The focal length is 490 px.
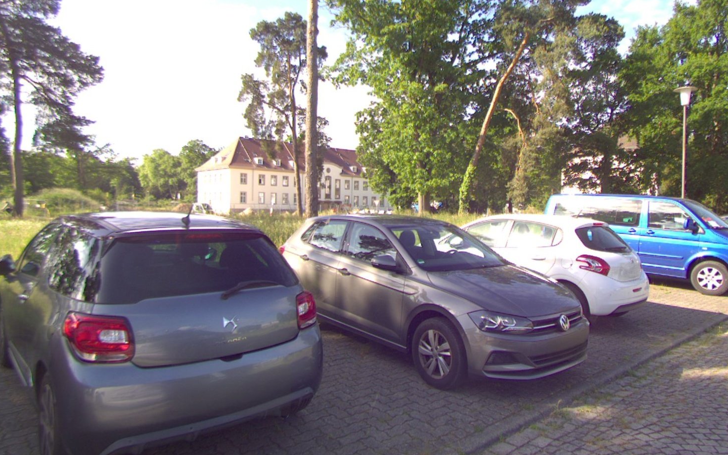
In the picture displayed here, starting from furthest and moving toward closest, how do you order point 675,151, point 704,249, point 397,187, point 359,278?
point 397,187 → point 675,151 → point 704,249 → point 359,278

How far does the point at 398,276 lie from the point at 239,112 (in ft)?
161

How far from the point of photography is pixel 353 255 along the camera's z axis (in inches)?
213

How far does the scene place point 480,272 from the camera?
4.58m

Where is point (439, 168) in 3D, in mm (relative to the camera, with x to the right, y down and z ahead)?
(6661, -4965, 42829)

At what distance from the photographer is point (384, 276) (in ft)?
16.2

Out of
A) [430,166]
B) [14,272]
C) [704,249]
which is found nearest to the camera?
[14,272]

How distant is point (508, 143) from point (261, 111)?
2699cm

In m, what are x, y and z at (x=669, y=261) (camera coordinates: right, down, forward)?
(6.43, 0.68, 10.22)

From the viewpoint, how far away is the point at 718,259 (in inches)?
378

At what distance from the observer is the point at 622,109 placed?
48.2m

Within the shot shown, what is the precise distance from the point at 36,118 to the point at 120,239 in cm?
4611

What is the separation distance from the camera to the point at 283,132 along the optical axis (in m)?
54.3

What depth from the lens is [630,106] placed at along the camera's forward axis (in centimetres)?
4668

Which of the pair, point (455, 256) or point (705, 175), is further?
point (705, 175)

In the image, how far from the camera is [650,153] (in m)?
45.6

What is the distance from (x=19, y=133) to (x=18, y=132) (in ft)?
0.43

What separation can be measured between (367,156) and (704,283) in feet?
195

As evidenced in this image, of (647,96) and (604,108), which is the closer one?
(604,108)

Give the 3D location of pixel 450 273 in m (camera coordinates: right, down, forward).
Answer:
(0.81, 0.41, 4.59)

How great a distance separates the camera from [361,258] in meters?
5.30

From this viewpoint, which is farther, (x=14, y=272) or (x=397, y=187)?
(x=397, y=187)

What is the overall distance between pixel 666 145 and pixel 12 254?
174 ft
